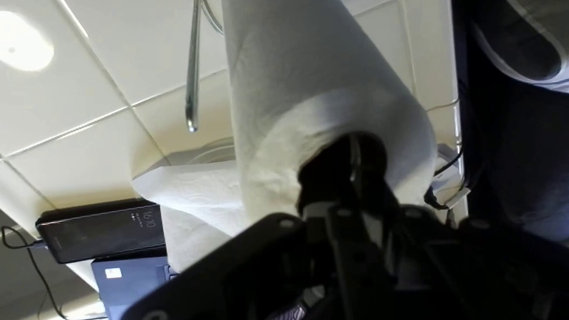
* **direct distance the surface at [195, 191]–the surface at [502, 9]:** 24.8 in.
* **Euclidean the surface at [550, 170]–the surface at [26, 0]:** 37.6 in.
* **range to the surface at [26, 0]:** 13.9 in.
